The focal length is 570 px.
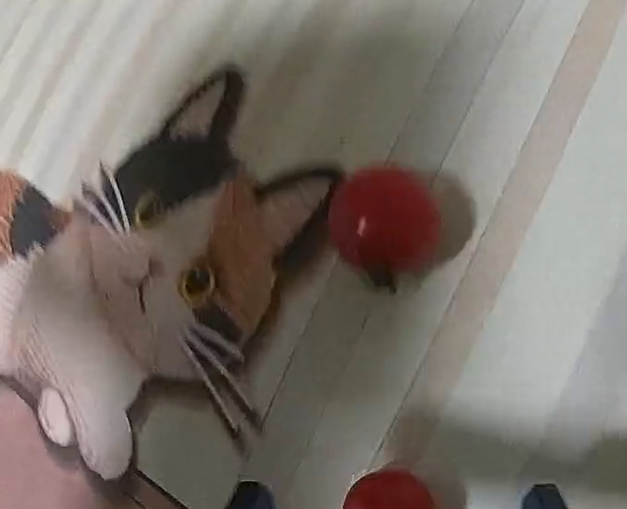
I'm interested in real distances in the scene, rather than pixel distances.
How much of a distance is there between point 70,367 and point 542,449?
0.19 m

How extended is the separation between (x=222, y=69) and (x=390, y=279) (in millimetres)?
119

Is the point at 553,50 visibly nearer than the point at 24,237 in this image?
Yes

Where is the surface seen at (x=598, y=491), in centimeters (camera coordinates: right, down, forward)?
(8.2, 6.7, 13.9)

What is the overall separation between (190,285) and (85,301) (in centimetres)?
5.9

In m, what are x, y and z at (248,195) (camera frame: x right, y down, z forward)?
(-0.024, -0.022, 0.208)

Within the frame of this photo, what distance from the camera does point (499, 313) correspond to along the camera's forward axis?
0.534 feet

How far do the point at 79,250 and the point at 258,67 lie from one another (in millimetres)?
110

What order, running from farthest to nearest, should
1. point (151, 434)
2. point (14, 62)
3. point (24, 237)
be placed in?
1. point (14, 62)
2. point (24, 237)
3. point (151, 434)

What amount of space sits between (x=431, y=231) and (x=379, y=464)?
0.242 feet

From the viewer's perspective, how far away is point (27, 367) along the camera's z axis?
0.802 feet

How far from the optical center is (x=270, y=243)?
20.0 cm

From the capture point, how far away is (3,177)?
0.28m

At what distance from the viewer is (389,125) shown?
19.1cm

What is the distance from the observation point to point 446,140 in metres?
0.18

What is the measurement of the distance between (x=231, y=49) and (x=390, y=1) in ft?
0.23

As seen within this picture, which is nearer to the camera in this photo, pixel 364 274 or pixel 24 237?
pixel 364 274

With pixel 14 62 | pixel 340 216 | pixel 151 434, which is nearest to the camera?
pixel 340 216

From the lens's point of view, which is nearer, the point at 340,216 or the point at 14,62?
the point at 340,216

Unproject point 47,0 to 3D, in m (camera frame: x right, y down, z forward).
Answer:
(-0.173, -0.168, 0.311)

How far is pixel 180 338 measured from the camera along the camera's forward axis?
0.21m

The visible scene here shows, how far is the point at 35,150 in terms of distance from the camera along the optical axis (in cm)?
27.4

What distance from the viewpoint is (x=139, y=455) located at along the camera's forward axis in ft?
0.68
